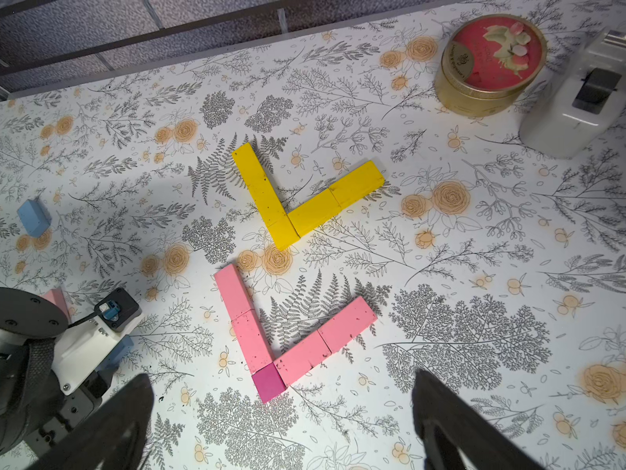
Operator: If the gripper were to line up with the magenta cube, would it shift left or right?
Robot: The lateral correction needed for the magenta cube is to the left.
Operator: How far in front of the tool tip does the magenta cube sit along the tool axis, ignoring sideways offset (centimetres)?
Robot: In the gripper's forward direction, the gap from the tips to the magenta cube measures 13.3 cm.
